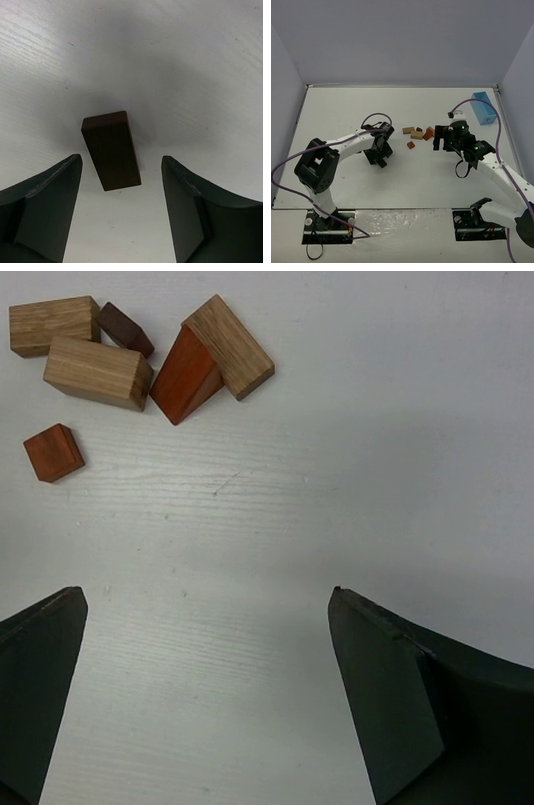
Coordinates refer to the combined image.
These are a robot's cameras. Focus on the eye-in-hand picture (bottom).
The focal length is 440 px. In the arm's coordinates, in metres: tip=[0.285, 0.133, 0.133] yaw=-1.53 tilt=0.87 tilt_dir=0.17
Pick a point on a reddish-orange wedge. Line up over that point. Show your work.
Reddish-orange wedge: pixel (183, 377)
Where the gripper would land: (239, 569)
Offset right in the picture ≈ -0.030 m
Offset up in the picture ≈ 0.117 m
Picture right, in the arm's axes = (cos(yaw), sin(yaw)) = (cos(-1.53), sin(-1.53)) = (0.041, -0.999)
Picture up, in the arm's axes = (-sin(yaw), cos(yaw)) = (0.999, 0.041)
Move = offset right × picture right + offset up × picture up = -0.030 × (0.041, -0.999) + 0.117 × (0.999, 0.041) = (0.116, 0.035) m
New position = tip + move = (0.285, 0.133) + (0.116, 0.035) = (0.401, 0.168) m
Distance to move = √(0.116² + 0.035²) = 0.121 m
Already lined up (within 0.02 m)? 0.121 ≥ 0.02, so no
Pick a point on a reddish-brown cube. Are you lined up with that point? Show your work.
Reddish-brown cube: pixel (53, 452)
Where the gripper would land: (239, 569)
Offset right in the picture ≈ -0.120 m
Offset up in the picture ≈ 0.077 m
Picture right, in the arm's axes = (cos(yaw), sin(yaw)) = (cos(-1.53), sin(-1.53)) = (0.041, -0.999)
Picture up, in the arm's axes = (-sin(yaw), cos(yaw)) = (0.999, 0.041)
Move = offset right × picture right + offset up × picture up = -0.120 × (0.041, -0.999) + 0.077 × (0.999, 0.041) = (0.072, 0.123) m
New position = tip + move = (0.285, 0.133) + (0.072, 0.123) = (0.357, 0.256) m
Distance to move = √(0.072² + 0.123²) = 0.143 m
Lined up (within 0.02 m)? 0.143 ≥ 0.02, so no
